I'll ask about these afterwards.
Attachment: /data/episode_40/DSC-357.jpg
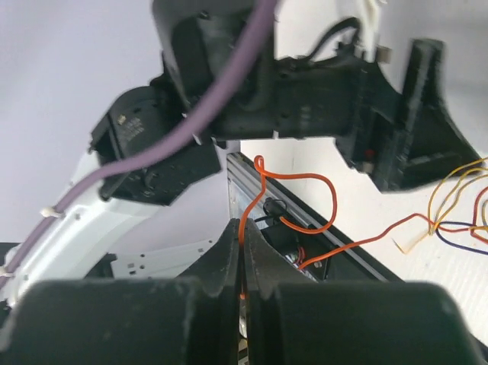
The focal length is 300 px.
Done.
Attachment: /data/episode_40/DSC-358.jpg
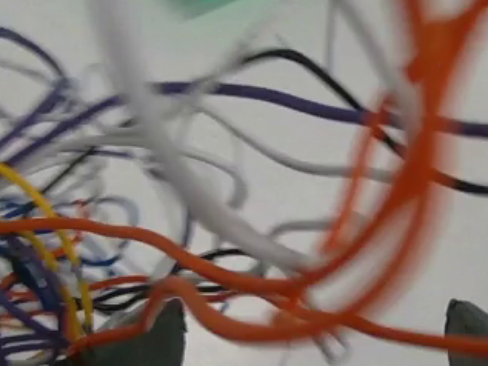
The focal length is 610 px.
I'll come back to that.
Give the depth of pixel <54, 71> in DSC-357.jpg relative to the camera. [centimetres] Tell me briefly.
Looks like 54.0 centimeters.
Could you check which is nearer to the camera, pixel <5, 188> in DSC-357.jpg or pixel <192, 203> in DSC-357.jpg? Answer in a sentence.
Pixel <5, 188> in DSC-357.jpg is closest.
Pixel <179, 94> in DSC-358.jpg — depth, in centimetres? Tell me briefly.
Maybe 35.8 centimeters.
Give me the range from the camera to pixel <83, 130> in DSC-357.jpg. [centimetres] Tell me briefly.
Looks like 60.6 centimeters.
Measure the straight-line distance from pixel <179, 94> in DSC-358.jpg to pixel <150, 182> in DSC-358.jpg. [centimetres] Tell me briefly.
Estimated: 5.9 centimeters.
